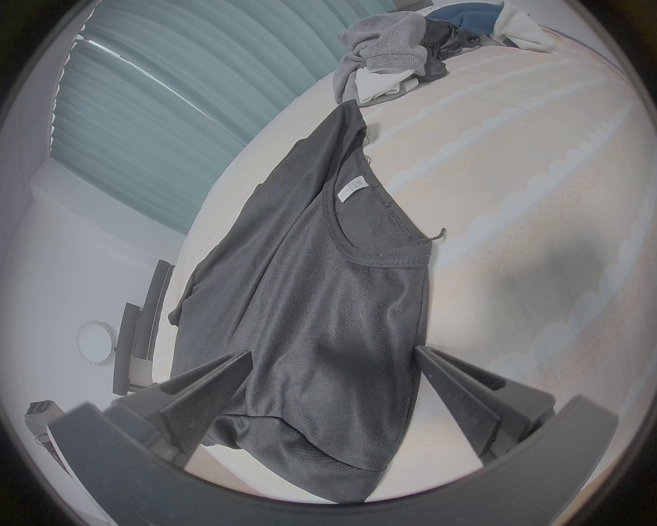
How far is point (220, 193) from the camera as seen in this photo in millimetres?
703

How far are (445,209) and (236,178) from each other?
2.379 ft

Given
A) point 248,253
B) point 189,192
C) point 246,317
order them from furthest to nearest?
point 189,192, point 248,253, point 246,317

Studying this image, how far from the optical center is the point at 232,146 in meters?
1.256

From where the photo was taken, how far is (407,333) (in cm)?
9.1

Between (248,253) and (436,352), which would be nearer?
(436,352)

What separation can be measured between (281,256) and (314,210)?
0.061m

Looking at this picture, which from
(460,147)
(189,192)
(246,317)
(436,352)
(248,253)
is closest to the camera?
(436,352)

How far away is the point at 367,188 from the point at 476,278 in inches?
4.59

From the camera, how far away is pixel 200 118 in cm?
97.9

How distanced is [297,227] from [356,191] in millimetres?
73

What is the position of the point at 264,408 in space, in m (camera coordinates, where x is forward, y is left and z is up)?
(0.119, 0.054, -0.123)

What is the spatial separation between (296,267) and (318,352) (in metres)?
0.080

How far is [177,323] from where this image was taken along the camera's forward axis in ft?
1.182

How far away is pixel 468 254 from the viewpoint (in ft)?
0.288

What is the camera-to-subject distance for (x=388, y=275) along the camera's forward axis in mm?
109

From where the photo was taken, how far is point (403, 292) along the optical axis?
0.100m

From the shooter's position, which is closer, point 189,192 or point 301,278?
point 301,278

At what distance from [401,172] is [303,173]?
12.2 centimetres

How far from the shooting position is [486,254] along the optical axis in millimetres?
81

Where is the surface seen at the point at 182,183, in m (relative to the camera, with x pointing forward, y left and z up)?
(1.431, 1.525, 0.830)

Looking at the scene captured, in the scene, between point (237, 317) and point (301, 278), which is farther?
point (237, 317)

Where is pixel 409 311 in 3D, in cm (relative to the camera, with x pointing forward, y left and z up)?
(9.4, -4.7, -2.8)
